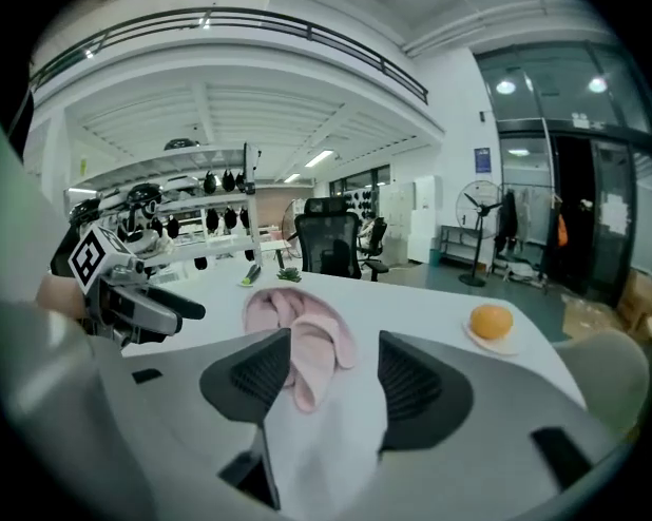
**Report the depth value at pixel column 463, row 217.**
approximately 2.14 m

**Find the depth of pixel column 417, row 242.**
approximately 2.76 m

**What is the Euclidean distance between pixel column 309, row 250 and the towel near column 304, row 332?**
approximately 1.06 m

**depth from camera for pixel column 309, row 250**
approximately 1.26 m

**What depth does the camera see the towel near column 304, row 332 at?**
approximately 0.22 m

**Given pixel column 311, row 148 and pixel column 451, row 258, return the one farther from the camera.**
pixel column 311, row 148

